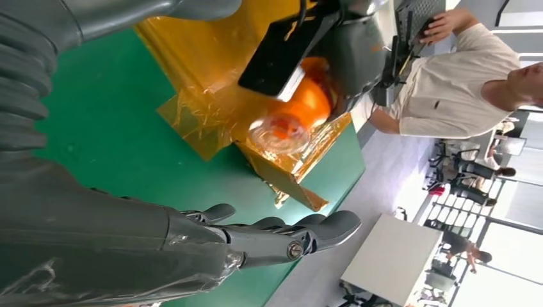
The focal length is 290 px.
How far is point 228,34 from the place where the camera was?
1.296 ft

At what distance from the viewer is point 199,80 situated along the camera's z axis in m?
0.382

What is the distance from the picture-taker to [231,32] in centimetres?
39.6
